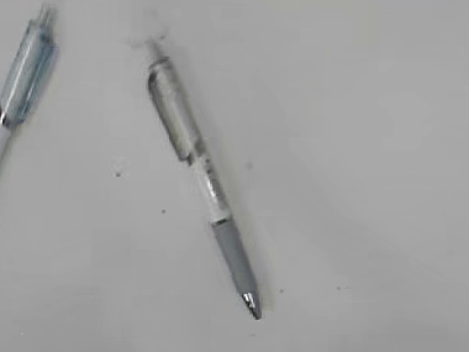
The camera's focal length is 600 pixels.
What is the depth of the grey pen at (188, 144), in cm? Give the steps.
True span ~ 14.9 cm
Edges: (147, 45), (261, 317)
Span in the image = sqrt((261 - 147)**2 + (317 - 45)**2) = 295 px
Depth = focal length * true span / span in the image = 600 * 14.9 / 295 = 30.3 cm
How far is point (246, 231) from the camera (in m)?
0.313
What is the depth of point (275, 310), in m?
0.318
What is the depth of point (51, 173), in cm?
31.3
